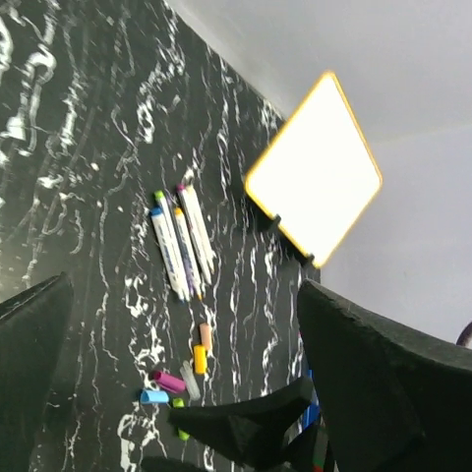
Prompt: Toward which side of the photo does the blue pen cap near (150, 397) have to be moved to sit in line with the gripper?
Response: right

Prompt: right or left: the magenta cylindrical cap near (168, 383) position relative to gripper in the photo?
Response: left

